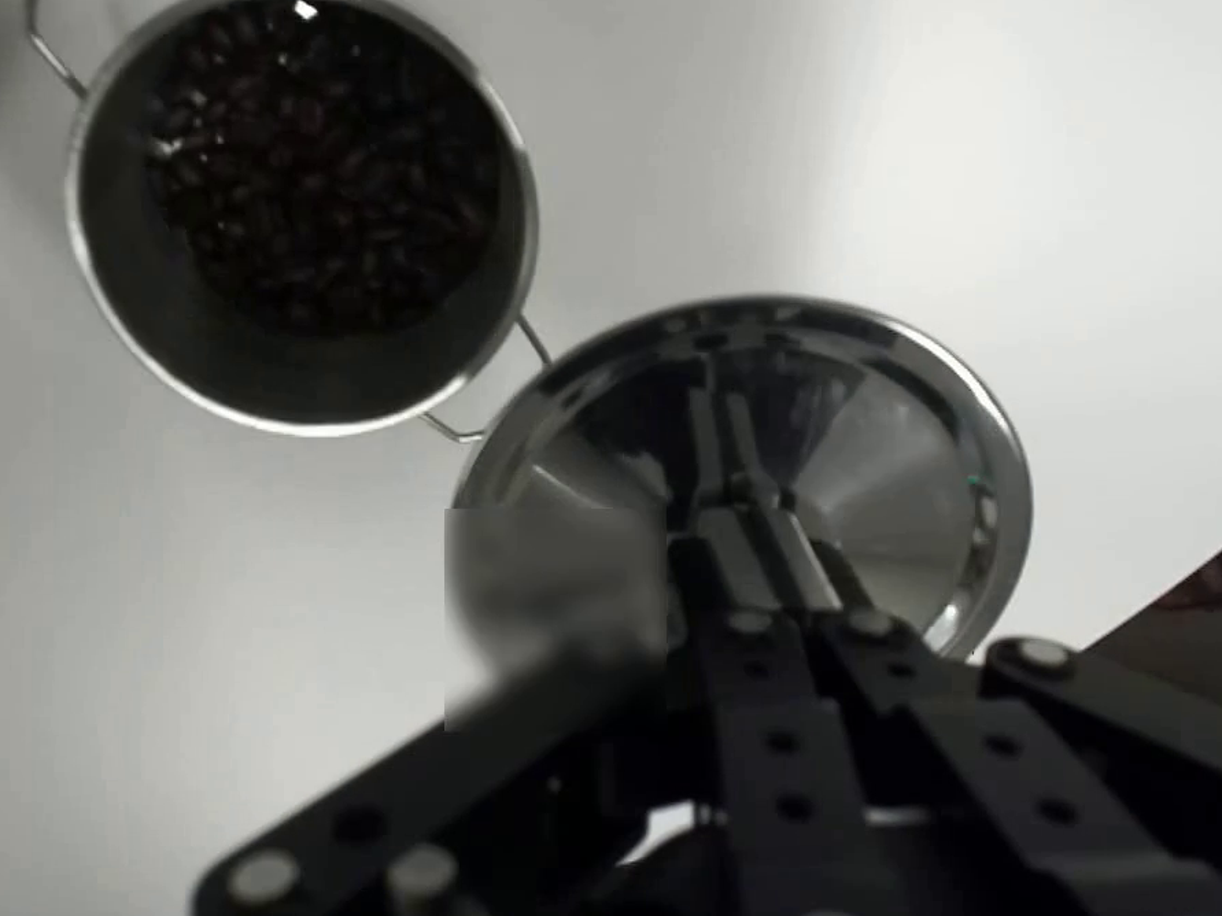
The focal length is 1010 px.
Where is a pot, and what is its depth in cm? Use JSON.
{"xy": [231, 351], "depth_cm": 25.1}
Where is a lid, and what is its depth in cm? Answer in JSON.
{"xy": [889, 505], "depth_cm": 18.0}
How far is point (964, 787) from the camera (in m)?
0.094
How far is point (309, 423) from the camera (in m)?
0.235
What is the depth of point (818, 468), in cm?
17.8
